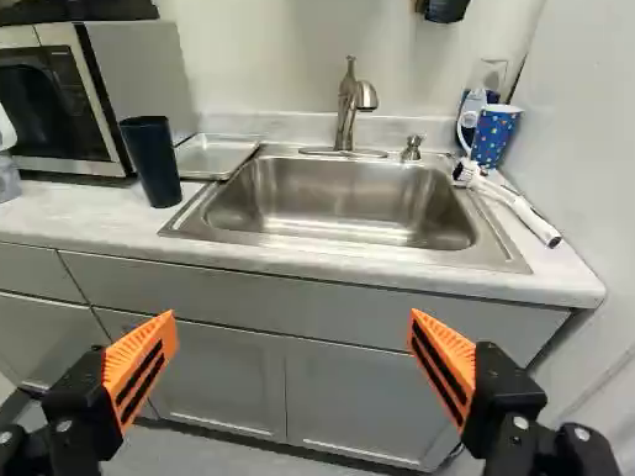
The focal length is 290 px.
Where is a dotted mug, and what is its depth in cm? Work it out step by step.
Location: (493, 132)
Opposite edges: (475, 129), (510, 141)
Size in pixels = sqrt((510 - 475)^2 + (141 - 129)^2) = 37 px
Physical size: about 8.2 cm
Distance = focal length * physical size / size in pixels = 290 * 8.2 / 37 = 64.3 cm
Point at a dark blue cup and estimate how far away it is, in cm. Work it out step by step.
Location: (152, 162)
Opposite edges: (141, 116), (164, 208)
Size in pixels = sqrt((164 - 141)^2 + (208 - 116)^2) = 95 px
Physical size: about 17.7 cm
Distance = focal length * physical size / size in pixels = 290 * 17.7 / 95 = 54.0 cm
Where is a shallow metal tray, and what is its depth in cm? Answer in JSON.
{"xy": [215, 157], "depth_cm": 79.3}
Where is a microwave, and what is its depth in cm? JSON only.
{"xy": [45, 99], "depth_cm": 57.9}
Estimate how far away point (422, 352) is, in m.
0.162
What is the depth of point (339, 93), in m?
0.744
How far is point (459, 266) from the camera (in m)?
0.442
